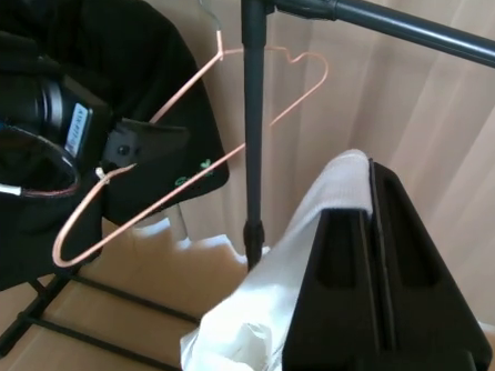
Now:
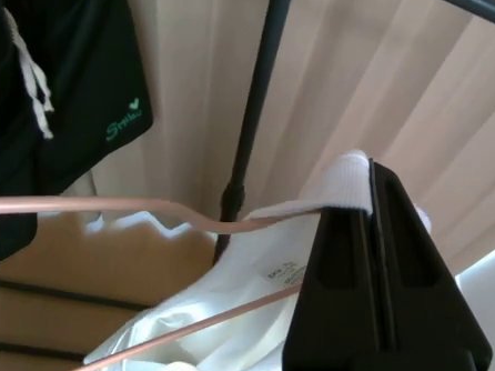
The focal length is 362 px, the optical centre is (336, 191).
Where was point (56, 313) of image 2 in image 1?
[142, 319]
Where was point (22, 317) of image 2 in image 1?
[118, 318]
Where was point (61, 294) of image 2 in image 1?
[148, 303]
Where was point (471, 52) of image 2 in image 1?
out of view
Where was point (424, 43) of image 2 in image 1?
[475, 77]
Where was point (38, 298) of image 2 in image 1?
[131, 303]
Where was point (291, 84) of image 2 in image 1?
[345, 122]
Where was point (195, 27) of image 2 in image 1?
hidden
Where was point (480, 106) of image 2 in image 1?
out of view
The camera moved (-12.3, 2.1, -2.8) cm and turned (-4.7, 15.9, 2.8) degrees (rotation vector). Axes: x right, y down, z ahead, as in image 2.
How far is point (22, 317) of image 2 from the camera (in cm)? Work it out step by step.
Match in image 1: (118, 318)
Lens distortion: small
With the camera's turn undone = (118, 318) rotated by (4.7, -15.9, -2.8) degrees = (-33, 327)
Shift in x = -33 − 22 = -55 px
Pixels from centre = -33 − 336 = -369 px
Depth = (focal length × move right − pixels from centre × move ahead) ÷ shift = (362 × (-12.3) − (-369) × (-2.8)) ÷ (-55) = (-4452.6 − 1033.2) ÷ (-55) = -5485.8 ÷ (-55) = 99.7 cm
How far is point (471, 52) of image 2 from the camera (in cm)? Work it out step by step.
Match in image 1: out of view, so can't triangulate
Estimated depth ≈ 74.2 cm
